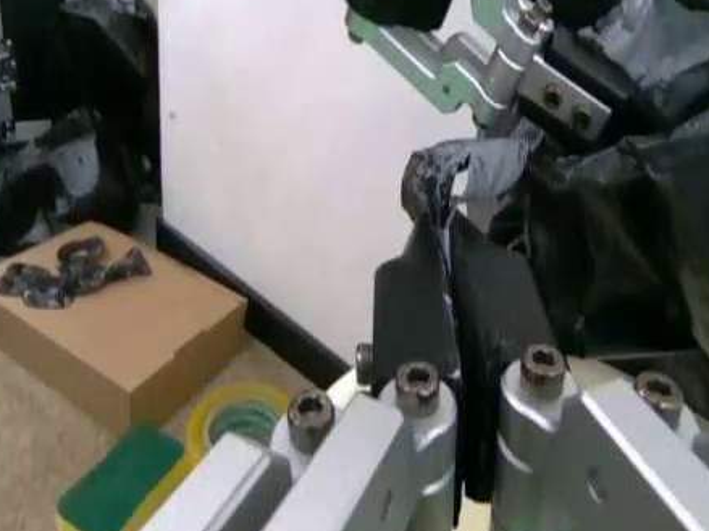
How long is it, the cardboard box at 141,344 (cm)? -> Approx. 29.5cm
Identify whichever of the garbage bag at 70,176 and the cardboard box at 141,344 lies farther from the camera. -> The garbage bag
